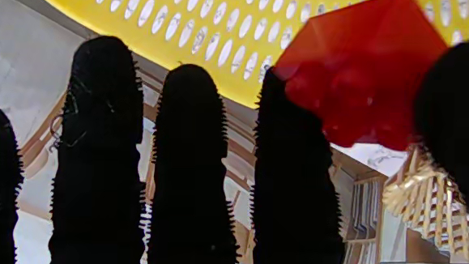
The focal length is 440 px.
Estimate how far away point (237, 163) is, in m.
0.702
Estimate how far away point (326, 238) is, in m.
0.106
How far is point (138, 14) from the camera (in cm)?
19.6
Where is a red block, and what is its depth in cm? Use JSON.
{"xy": [361, 70], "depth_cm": 8.7}
